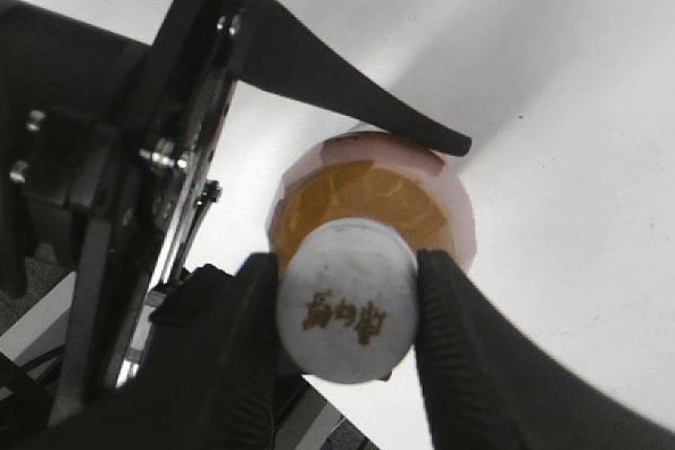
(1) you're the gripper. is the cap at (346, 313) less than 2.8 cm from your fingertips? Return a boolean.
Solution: True
